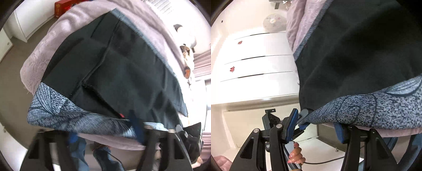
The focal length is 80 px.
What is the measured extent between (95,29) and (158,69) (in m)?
0.23

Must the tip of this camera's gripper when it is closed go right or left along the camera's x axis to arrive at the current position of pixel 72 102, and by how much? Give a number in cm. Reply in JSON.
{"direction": "left", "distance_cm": 4.8}

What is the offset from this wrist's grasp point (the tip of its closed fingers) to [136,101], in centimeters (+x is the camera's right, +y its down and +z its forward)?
(6.4, -0.9, 2.7)

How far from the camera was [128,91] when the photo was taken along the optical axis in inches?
5.91

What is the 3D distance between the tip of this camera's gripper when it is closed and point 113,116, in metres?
0.02

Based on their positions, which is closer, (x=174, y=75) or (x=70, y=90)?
(x=70, y=90)

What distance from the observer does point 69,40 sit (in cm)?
11.9

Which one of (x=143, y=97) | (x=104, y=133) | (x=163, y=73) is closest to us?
(x=104, y=133)

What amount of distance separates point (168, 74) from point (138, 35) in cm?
20.0

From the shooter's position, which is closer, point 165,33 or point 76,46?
point 76,46

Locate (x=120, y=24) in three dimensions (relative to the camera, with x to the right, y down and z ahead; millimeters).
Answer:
(43, -188, 180)

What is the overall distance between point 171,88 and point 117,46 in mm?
290

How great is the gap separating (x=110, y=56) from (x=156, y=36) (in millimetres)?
351

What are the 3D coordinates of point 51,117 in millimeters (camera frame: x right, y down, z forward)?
(-75, 38, 89)

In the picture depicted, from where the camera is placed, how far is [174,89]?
284 mm

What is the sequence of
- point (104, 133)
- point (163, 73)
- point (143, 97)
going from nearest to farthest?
point (104, 133), point (143, 97), point (163, 73)

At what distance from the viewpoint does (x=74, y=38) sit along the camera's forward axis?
0.402ft

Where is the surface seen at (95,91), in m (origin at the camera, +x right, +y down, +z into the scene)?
(-0.016, 0.004, 0.124)

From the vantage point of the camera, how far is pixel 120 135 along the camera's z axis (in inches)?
4.16

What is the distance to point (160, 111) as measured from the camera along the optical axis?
199 mm

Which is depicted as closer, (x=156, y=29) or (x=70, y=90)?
(x=70, y=90)

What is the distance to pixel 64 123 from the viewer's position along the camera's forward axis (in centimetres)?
9.2

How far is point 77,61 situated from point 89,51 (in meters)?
0.03

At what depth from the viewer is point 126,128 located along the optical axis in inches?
4.36

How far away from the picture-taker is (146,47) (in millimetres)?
218

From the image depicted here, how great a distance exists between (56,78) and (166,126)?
0.35m

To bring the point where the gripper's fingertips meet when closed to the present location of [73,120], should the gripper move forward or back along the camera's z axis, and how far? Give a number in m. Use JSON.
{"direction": "back", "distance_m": 0.032}
